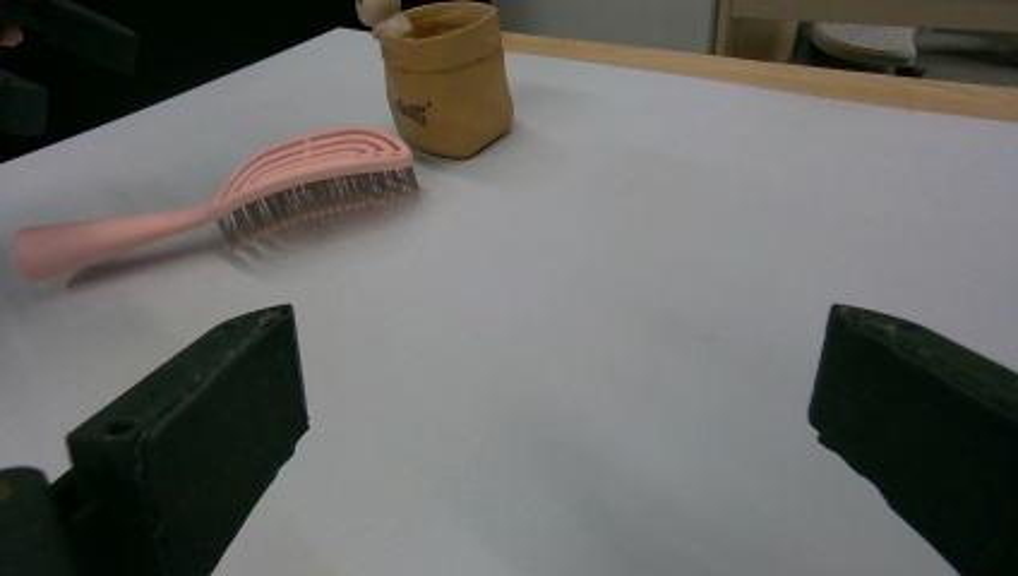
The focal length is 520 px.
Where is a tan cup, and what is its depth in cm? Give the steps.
Pixel: (447, 85)
Opposite edges: (386, 91), (505, 71)
Size in pixels = √((505 − 386)² + (91 − 71)²) = 121 px
Physical size ≈ 7.6 cm
Depth = focal length × physical size / size in pixels = 520 × 7.6 / 121 = 32.7 cm
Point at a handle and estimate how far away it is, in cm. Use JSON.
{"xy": [58, 248], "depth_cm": 28.0}
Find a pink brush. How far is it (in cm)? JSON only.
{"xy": [342, 171], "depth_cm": 29.1}
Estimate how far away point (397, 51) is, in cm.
30.5
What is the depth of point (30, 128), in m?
0.222
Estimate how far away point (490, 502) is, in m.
0.166
